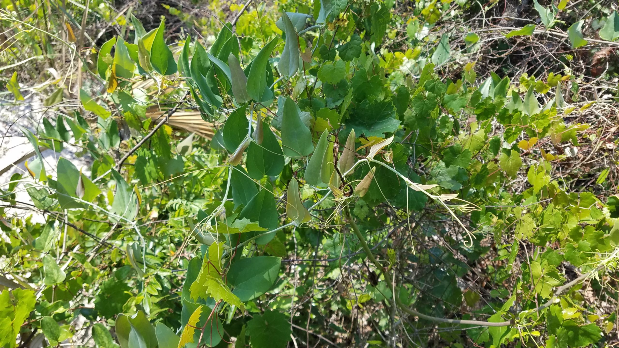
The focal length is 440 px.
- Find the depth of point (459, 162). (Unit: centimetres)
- 62.3 cm
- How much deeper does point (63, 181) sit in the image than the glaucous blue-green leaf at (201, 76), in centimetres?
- 11.1 cm
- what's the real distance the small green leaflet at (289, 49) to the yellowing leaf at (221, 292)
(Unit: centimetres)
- 26.9 cm
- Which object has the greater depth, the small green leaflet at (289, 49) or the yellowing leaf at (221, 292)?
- the small green leaflet
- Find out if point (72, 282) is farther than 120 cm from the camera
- no
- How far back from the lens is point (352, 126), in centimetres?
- 57.2 cm
